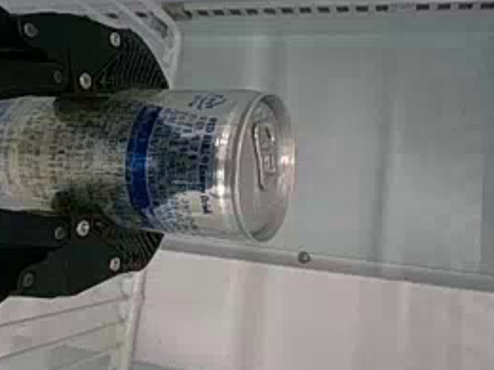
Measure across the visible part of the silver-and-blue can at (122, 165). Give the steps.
Real size ≈ 4.8 cm
Edges: (120, 225), (126, 91)
Size in the image = √((126 − 120)² + (225 − 91)²) = 134 px
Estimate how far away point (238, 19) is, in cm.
33.3
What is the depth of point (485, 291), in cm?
26.8
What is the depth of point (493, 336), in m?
0.258
